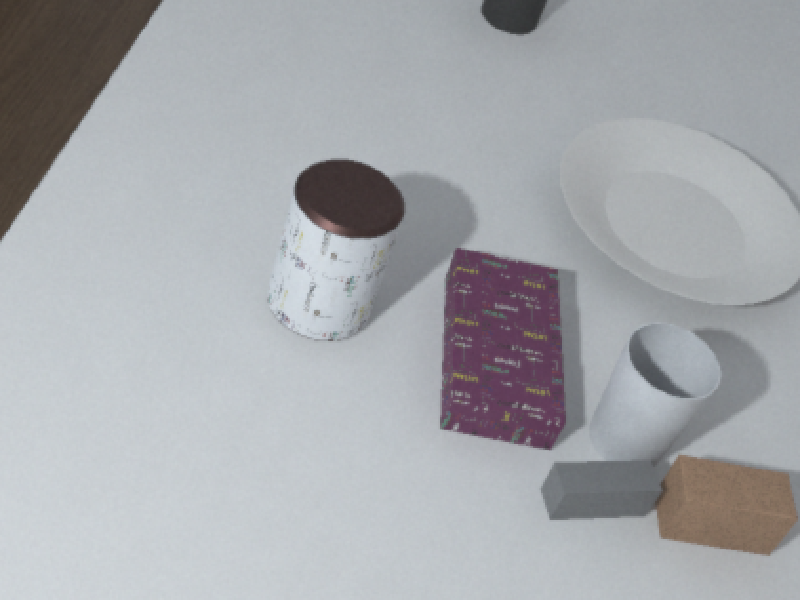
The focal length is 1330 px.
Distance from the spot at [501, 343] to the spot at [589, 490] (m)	0.12 m
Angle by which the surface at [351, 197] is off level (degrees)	0°
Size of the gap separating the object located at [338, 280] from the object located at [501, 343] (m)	0.05 m
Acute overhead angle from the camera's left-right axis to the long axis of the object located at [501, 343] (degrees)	87°
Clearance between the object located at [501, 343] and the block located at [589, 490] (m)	0.03 m
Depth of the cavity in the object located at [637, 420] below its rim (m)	0.09 m
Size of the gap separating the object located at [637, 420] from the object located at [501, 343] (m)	0.03 m
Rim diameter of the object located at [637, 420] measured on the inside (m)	0.06 m
